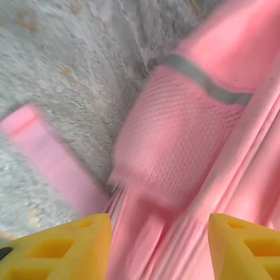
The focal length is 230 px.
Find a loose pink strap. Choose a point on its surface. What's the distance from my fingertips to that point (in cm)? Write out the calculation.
Where the fingertips would meet: pixel (159, 226), depth: about 9.3 cm
Loose pink strap: pixel (48, 157), depth: about 17.0 cm
Forward = object depth - fingertip depth = 17.0 - 9.3 = 7.7 cm
Right of the fingertips: about -8.2 cm
Down from the fingertips: about -2.2 cm
Straight-line distance = sqrt(forward^2 + right^2 + down^2) = sqrt(7.7^2 + (-8.2)^2 + (-2.2)^2) = 11.5 cm
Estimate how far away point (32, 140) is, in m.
0.17
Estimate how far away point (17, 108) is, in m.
0.16
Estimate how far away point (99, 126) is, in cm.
18.2
